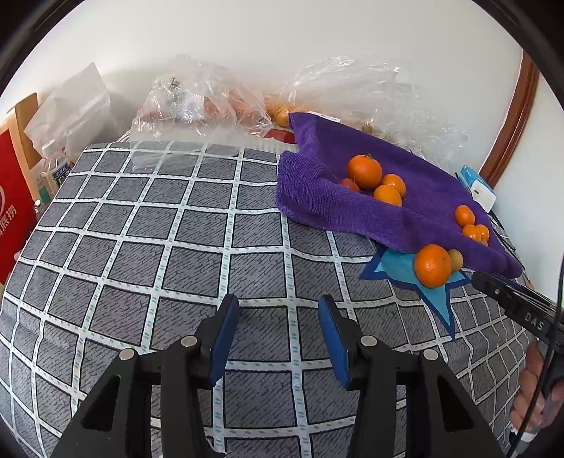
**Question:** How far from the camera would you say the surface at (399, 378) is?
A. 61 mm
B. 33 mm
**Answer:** A. 61 mm

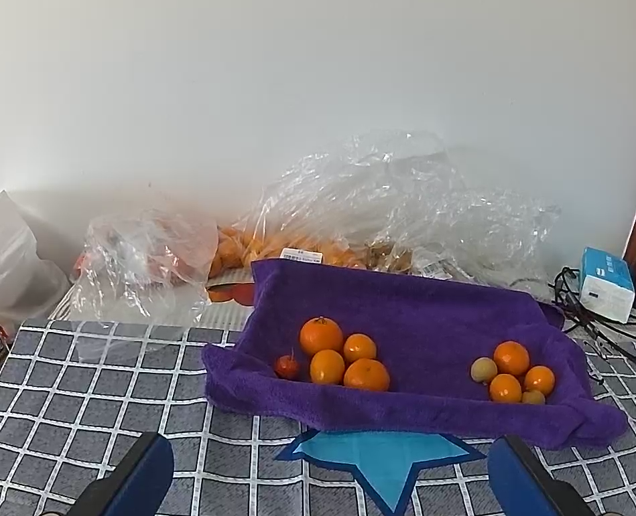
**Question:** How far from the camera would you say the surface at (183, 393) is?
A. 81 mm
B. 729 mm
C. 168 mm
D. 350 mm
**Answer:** D. 350 mm

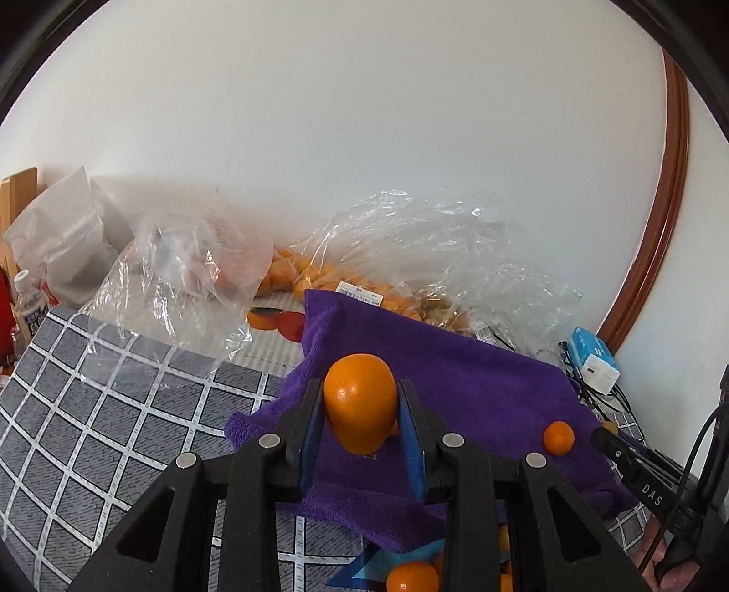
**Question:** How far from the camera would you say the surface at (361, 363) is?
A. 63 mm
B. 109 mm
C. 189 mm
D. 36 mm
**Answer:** B. 109 mm

